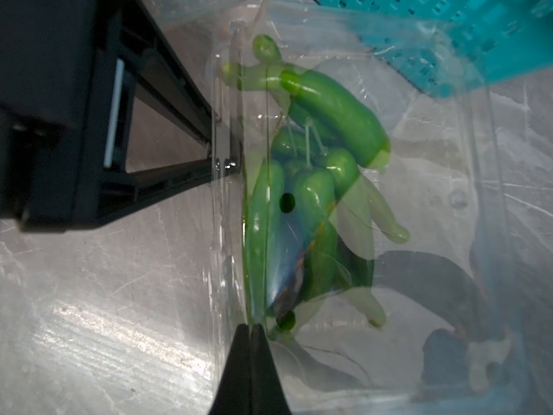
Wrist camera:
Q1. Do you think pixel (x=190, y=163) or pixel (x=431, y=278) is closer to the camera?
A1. Pixel (x=190, y=163) is in front.

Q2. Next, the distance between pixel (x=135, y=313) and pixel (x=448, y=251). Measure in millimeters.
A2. Estimated: 221 mm.

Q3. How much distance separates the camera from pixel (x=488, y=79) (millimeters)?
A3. I'd say 164 mm.

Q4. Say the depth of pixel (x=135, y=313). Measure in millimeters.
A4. Roughly 149 mm.

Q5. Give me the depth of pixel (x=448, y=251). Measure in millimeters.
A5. That's 194 mm.

